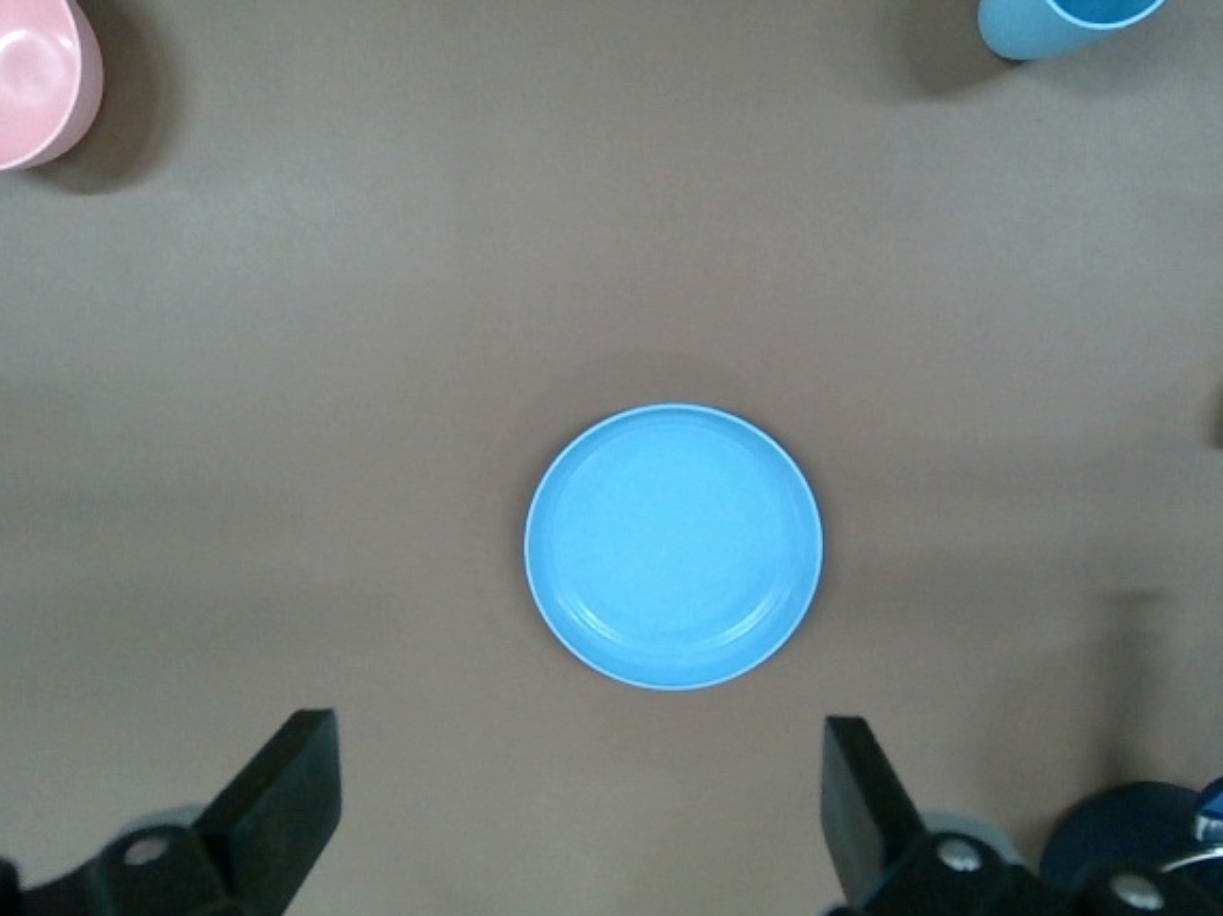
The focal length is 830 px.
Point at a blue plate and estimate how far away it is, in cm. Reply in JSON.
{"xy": [672, 540], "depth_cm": 56.6}
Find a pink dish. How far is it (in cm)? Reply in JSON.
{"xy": [28, 58], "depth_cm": 51.7}
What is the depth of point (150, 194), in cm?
53.7
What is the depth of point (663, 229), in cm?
53.6
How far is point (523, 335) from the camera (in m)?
0.55
